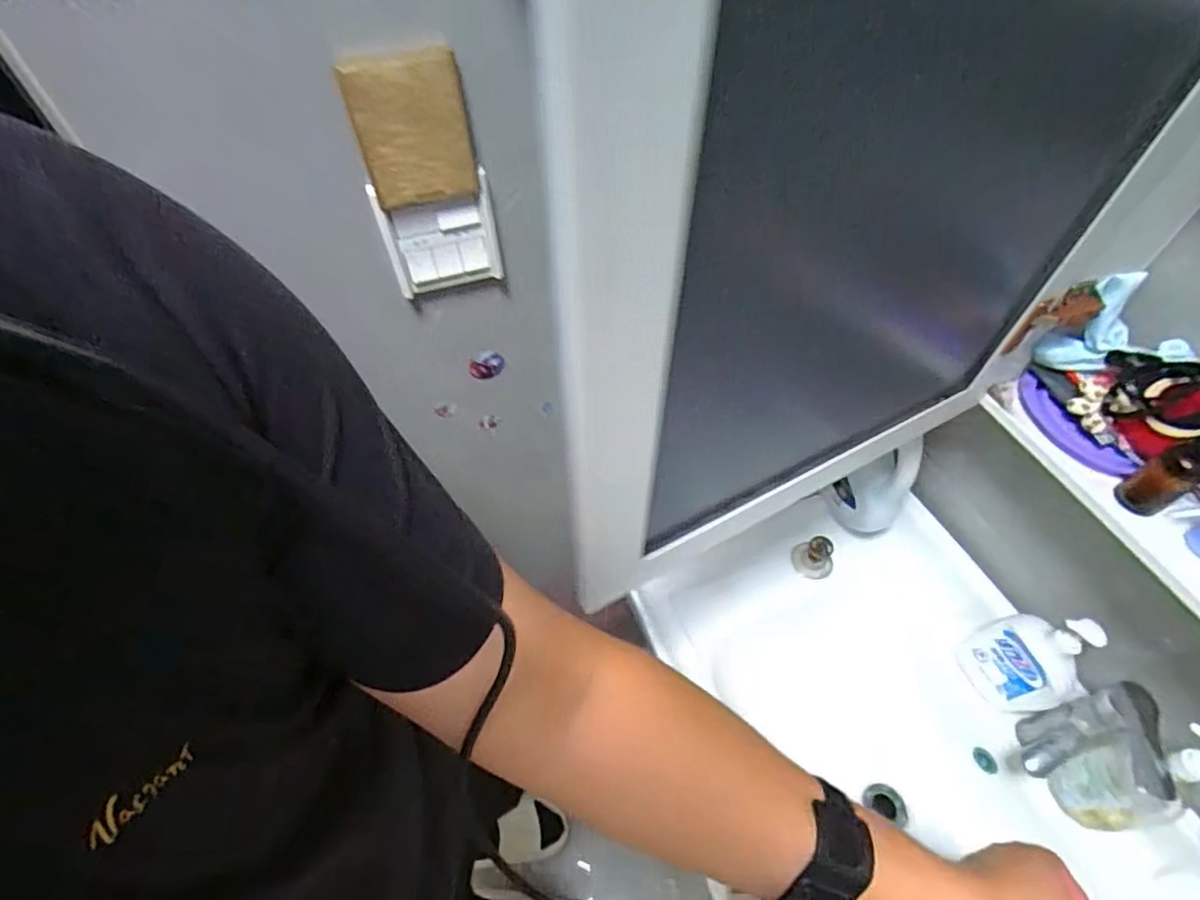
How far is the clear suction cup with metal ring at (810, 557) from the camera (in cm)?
87.2
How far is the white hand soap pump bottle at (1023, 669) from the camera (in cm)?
70.3
